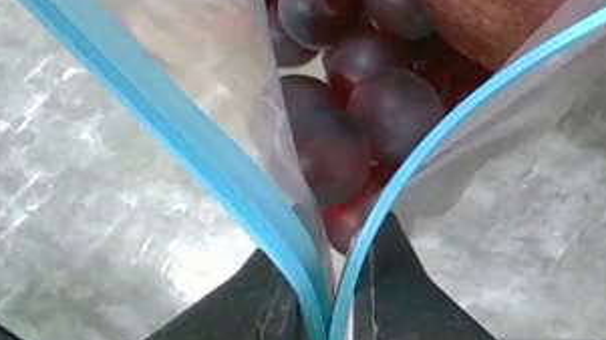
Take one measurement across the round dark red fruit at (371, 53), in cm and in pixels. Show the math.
Real size: about 1.8 cm
Opposite edges: (327, 75), (399, 40)
Size in the image = sqrt((399 - 327)^2 + (75 - 40)^2) = 80 px
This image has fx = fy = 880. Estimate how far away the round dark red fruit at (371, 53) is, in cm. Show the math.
Depth = focal length * real size / size in the image = 880 * 1.8 / 80 = 19.8 cm
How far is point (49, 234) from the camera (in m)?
0.36
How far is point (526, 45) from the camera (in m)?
0.17
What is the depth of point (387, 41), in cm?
19.7
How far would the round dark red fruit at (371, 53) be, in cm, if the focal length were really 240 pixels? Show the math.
Depth = focal length * real size / size in the image = 240 * 1.8 / 80 = 5.4 cm
